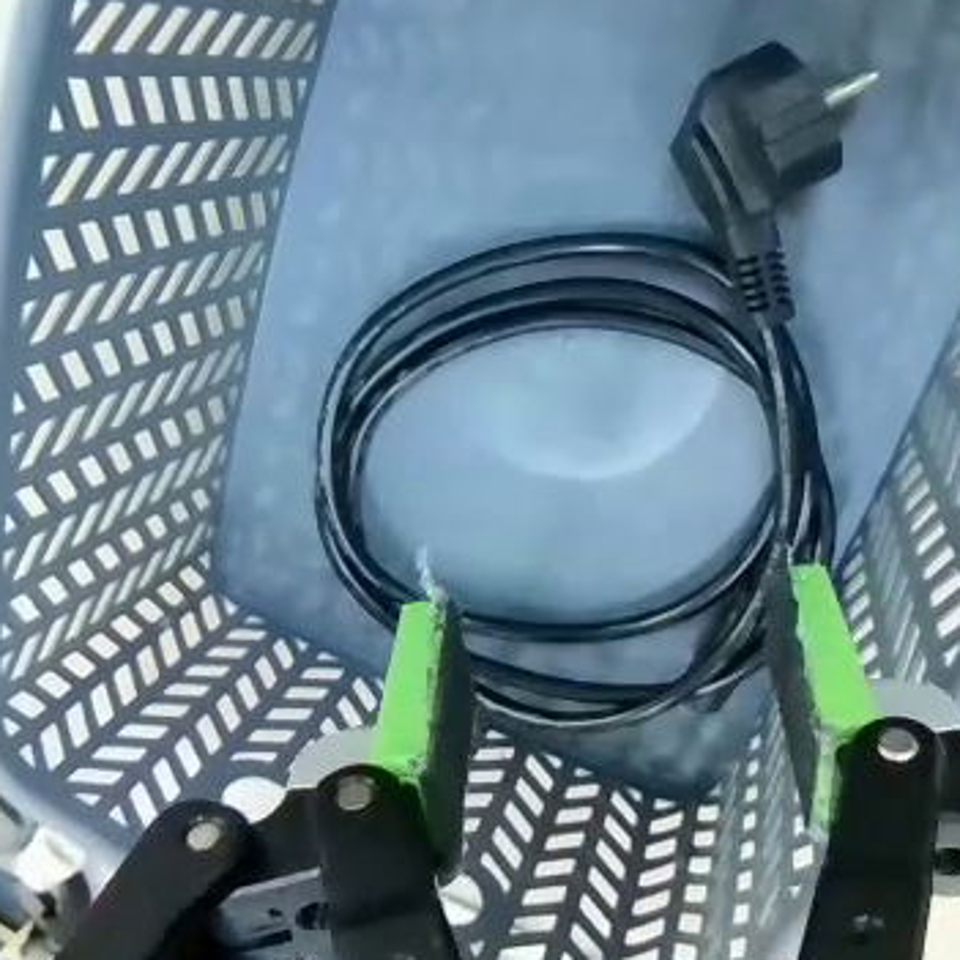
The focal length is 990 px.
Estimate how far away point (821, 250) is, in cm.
26.0
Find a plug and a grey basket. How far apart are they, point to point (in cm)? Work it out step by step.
Plug: at (758, 138), depth ~ 22.3 cm
Grey basket: at (132, 693), depth ~ 30.4 cm
Gap across the image ~ 23.8 cm
Depth gap = 30.4 - 22.3 = 8.1 cm
Straight-line distance = sqrt(gap across the image**2 + depth gap**2) = sqrt(23.8**2 + 8.1**2) = 25.1 cm
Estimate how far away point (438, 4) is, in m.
0.270
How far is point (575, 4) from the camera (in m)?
0.259
